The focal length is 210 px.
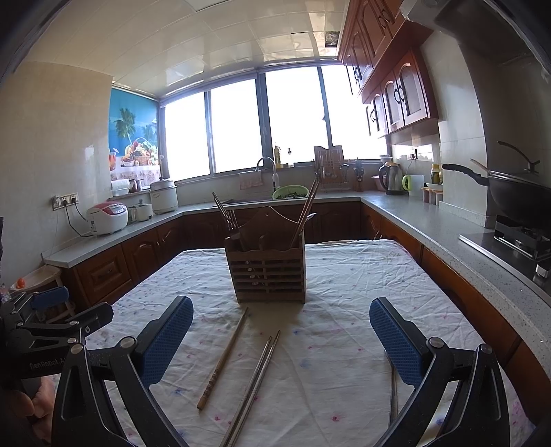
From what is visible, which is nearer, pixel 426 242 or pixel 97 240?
pixel 426 242

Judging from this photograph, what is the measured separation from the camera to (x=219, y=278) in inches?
21.15

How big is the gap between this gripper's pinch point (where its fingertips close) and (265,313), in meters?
0.275

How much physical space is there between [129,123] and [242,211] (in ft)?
5.539

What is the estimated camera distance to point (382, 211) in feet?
3.049

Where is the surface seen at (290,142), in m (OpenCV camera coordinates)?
(0.108, -0.991, 2.082)

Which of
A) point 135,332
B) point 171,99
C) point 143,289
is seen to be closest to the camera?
point 135,332

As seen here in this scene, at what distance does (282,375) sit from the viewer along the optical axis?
23.8 cm

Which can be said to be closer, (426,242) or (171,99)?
(426,242)

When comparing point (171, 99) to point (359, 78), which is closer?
point (359, 78)

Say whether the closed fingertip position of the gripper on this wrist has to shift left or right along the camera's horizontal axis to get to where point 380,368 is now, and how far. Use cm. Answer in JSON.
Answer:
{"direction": "right", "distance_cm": 13.3}

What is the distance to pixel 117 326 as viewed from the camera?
32.5cm

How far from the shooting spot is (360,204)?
142.5 centimetres

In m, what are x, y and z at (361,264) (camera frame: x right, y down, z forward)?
(0.215, 0.075, 0.527)

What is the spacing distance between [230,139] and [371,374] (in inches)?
95.71

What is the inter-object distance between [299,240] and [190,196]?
7.069 feet

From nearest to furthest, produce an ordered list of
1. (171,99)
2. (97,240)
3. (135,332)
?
1. (135,332)
2. (97,240)
3. (171,99)

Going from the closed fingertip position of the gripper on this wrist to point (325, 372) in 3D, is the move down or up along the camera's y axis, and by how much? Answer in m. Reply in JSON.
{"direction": "down", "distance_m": 0.144}

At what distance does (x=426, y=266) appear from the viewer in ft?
1.731

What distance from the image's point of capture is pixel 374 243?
0.649 meters

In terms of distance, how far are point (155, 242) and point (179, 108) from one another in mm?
1865

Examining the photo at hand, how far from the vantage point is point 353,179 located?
5.742ft

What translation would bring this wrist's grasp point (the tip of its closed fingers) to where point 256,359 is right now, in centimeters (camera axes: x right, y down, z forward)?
(-3.5, 14.3, 14.1)

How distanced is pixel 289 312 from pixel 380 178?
1411 millimetres

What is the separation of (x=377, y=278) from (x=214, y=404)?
1.359ft

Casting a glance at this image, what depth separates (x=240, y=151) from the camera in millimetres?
2195

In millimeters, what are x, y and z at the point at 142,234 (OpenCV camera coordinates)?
(-908, -13, 1191)
